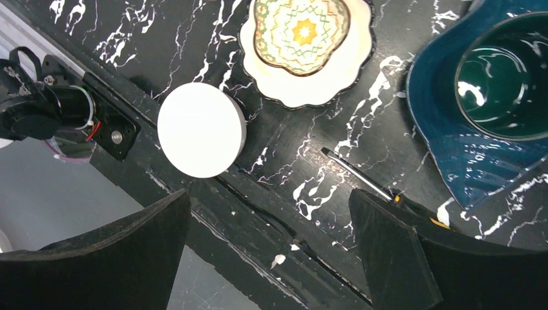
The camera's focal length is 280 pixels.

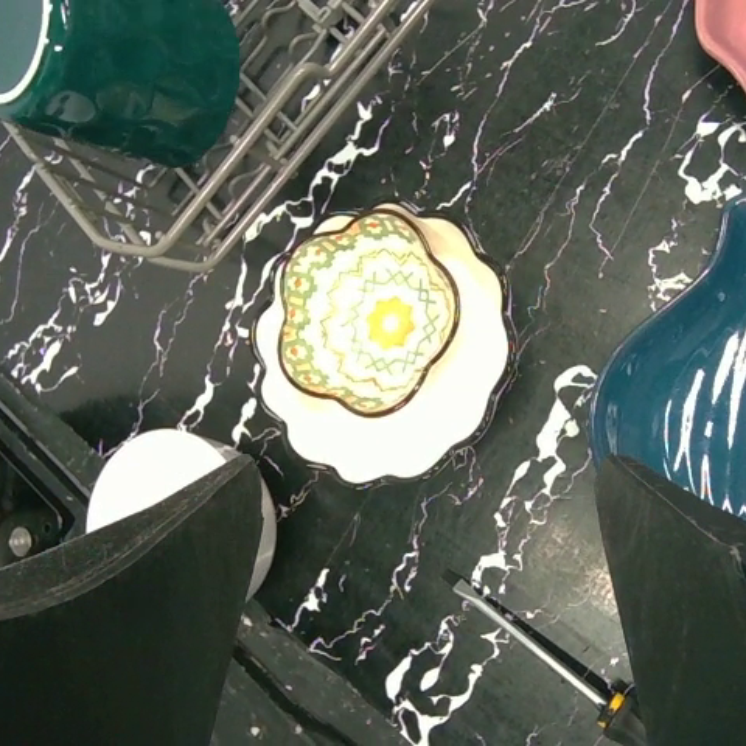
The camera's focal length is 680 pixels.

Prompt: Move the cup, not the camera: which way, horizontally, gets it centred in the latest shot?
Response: right

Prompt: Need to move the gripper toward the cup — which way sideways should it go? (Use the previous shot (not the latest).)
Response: right

